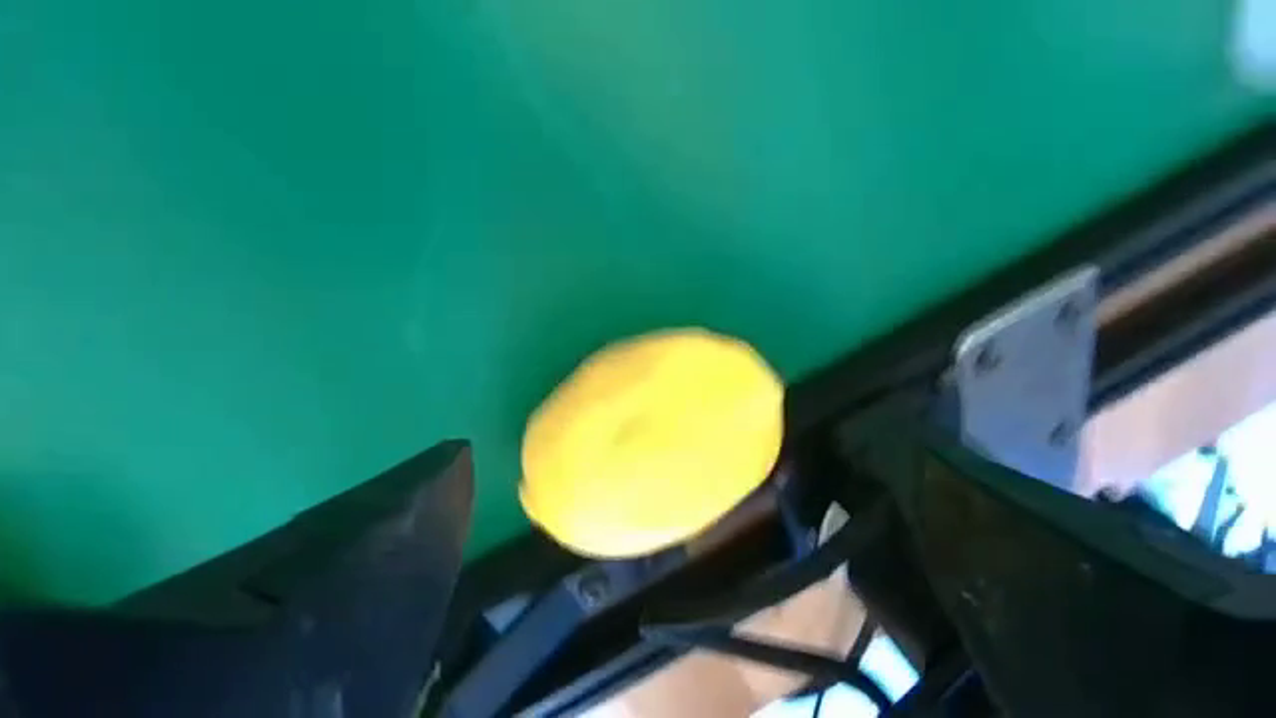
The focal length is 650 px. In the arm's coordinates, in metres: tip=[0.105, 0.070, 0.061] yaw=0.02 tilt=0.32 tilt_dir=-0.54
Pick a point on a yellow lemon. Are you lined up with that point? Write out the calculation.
Yellow lemon: pixel (652, 439)
Going straight down, the gripper lands at: (652, 385)
Offset right in the picture ~ -0.001 m
Offset up in the picture ~ -0.010 m
Picture right, in the arm's axes = (cos(yaw), sin(yaw)) = (cos(0.02), sin(0.02)) = (1.000, 0.020)
Picture up, in the arm's axes = (-sin(yaw), cos(yaw)) = (-0.020, 1.000)
Move = offset right * picture right + offset up * picture up = -0.001 * (1.000, 0.020) + (-0.010) * (-0.020, 1.000) = (-0.001, -0.010) m
Target = tip + move = (0.105, 0.070) + (-0.001, -0.010) = (0.104, 0.060) m
Length of the move = sqrt((-0.001)**2 + (-0.010)**2) = 0.010 m
Lined up (within 0.02 m)? 0.010 < 0.02, so yes
